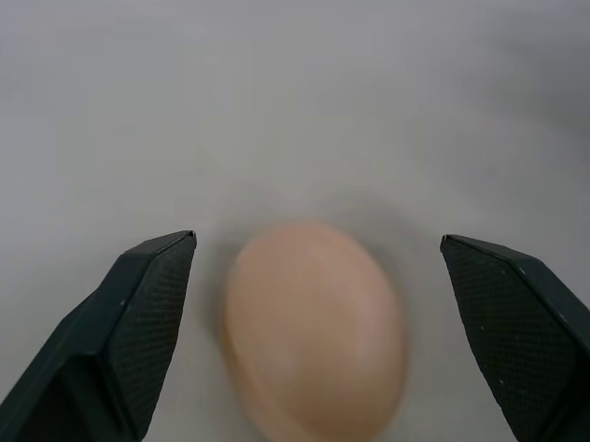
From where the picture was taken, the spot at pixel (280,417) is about 7.4 cm away.
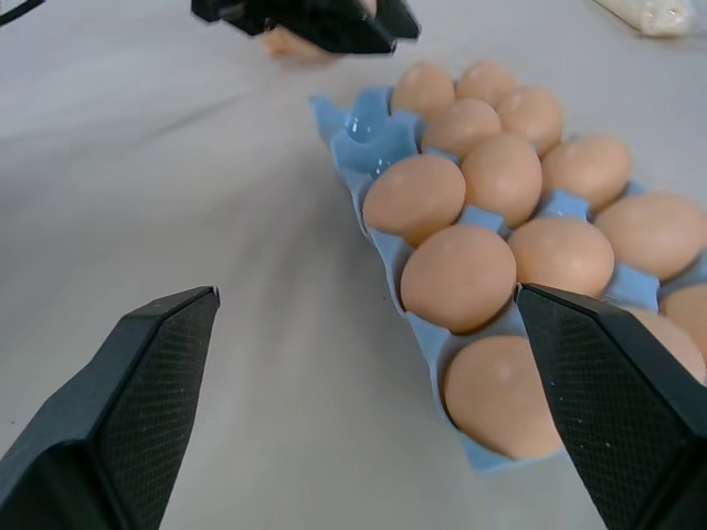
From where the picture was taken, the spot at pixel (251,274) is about 21.4 cm away.
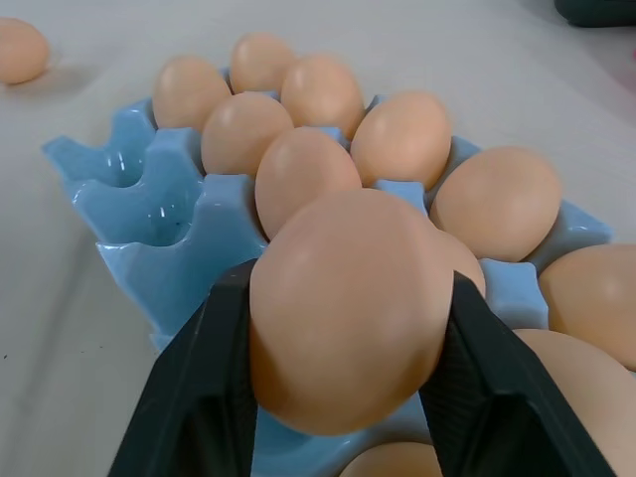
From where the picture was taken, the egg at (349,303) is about 6.4 cm away.
